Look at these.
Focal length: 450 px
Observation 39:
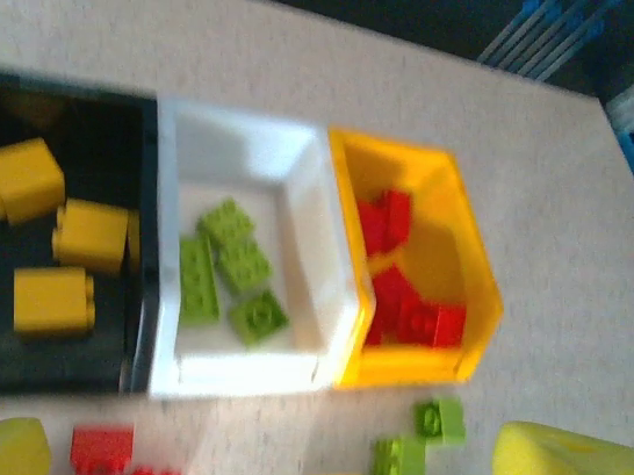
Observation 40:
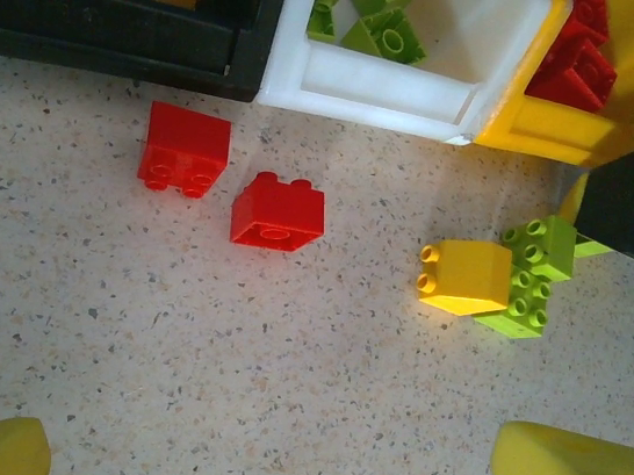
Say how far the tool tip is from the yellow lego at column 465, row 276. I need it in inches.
6.6
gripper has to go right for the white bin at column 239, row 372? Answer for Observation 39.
No
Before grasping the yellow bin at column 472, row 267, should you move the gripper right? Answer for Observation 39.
Yes
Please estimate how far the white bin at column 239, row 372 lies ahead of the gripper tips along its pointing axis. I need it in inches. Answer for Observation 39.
6.0
